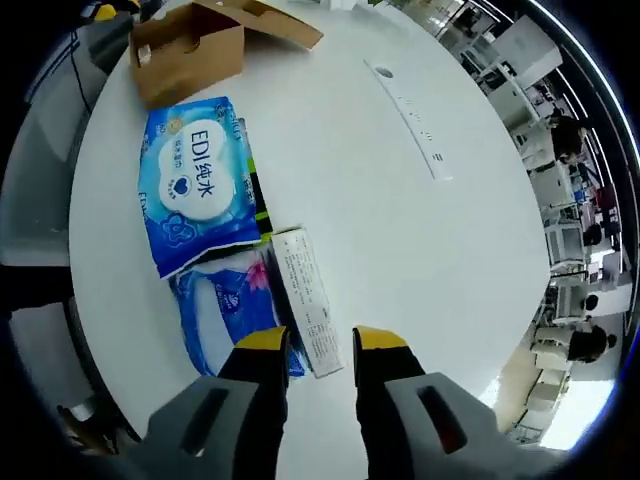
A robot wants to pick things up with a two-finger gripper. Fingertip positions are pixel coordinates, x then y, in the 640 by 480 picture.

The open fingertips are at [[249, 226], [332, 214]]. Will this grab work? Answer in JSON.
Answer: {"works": false, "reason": "slips"}

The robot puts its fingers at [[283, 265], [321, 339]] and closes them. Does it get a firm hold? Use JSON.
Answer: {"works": false, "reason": "too_narrow"}

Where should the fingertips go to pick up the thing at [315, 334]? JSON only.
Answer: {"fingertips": [[273, 311], [330, 293]]}

